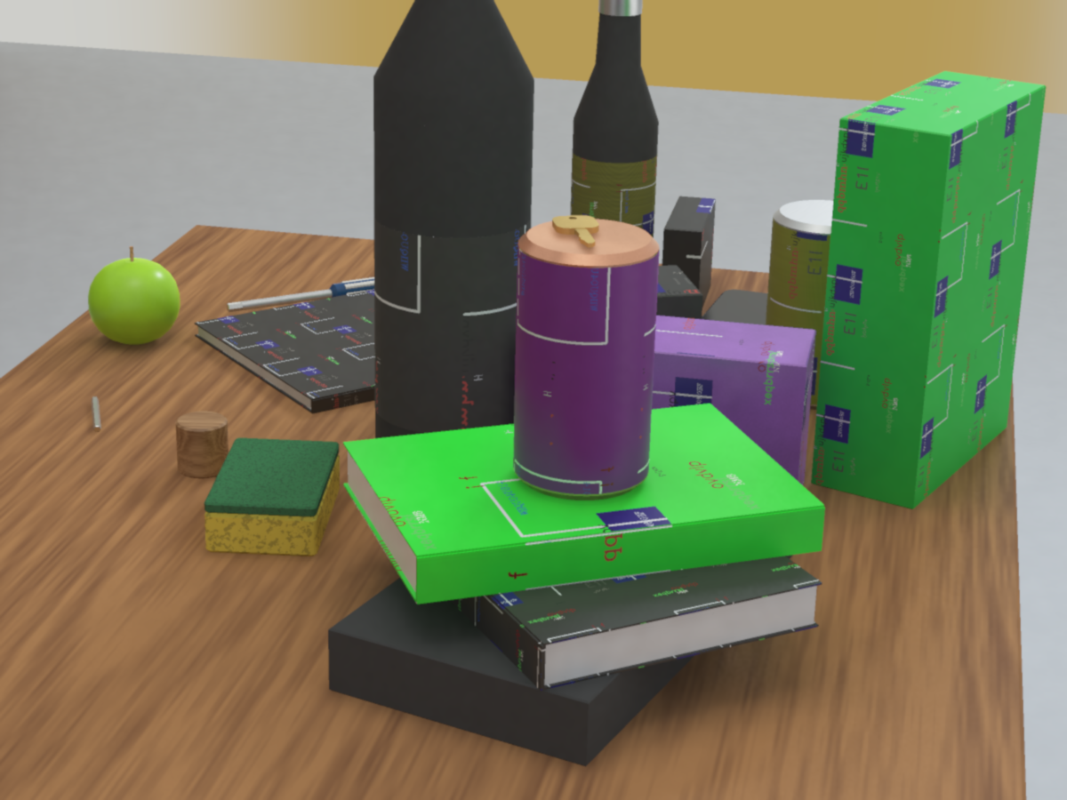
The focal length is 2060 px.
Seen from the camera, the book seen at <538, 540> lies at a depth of 94 centimetres.
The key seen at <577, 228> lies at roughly 96 centimetres from the camera.
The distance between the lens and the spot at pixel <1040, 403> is 360 centimetres.
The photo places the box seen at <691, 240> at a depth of 144 centimetres.
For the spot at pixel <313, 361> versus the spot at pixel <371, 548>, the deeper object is the spot at pixel <313, 361>.
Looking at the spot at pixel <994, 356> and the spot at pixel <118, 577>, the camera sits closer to the spot at pixel <118, 577>.
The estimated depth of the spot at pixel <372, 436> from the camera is 125 centimetres.
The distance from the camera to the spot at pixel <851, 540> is 113 centimetres.
